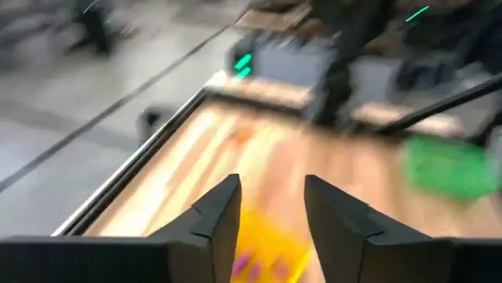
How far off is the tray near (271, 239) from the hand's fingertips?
30.9 cm

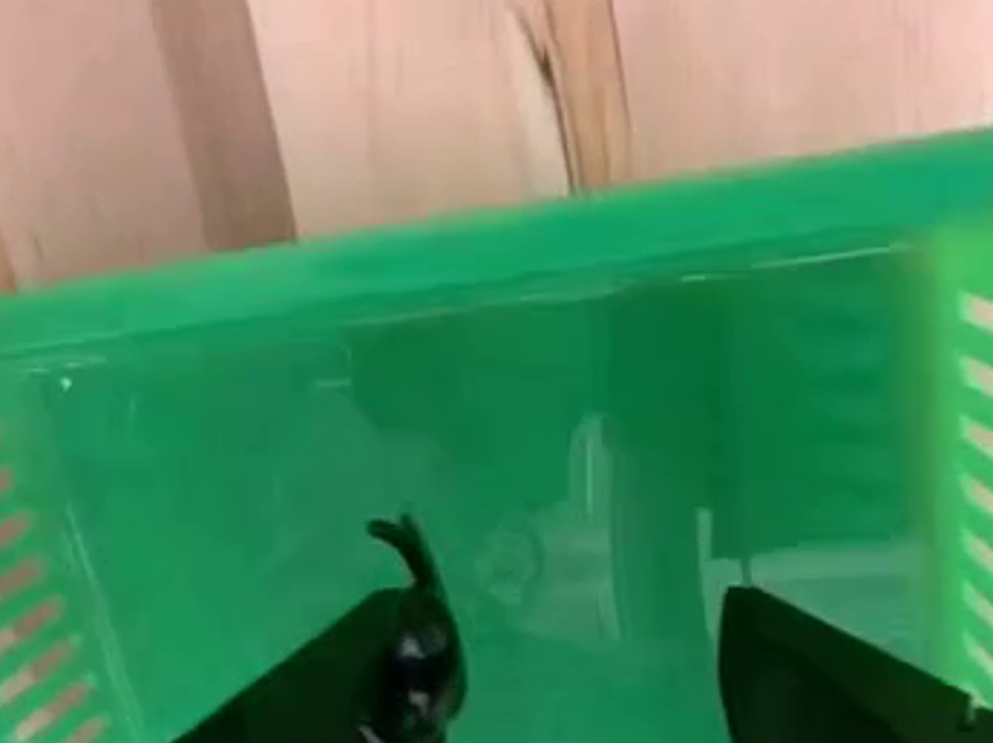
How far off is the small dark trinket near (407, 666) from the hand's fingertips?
2.5 cm

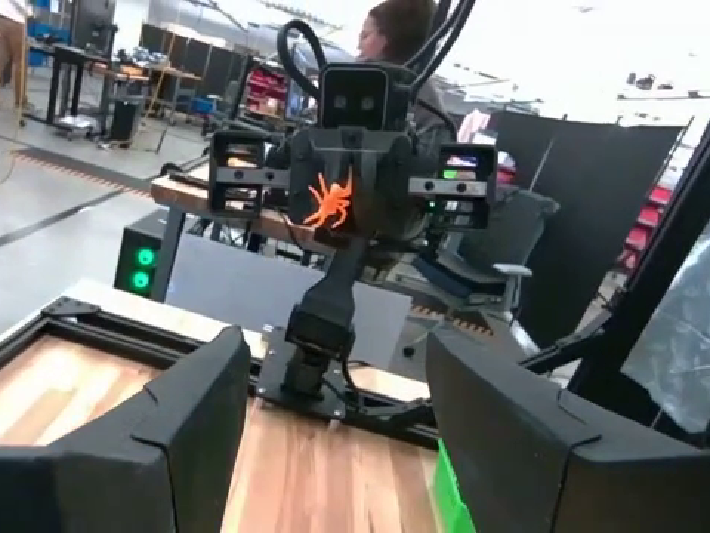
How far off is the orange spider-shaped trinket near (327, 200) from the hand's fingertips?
16.1 cm

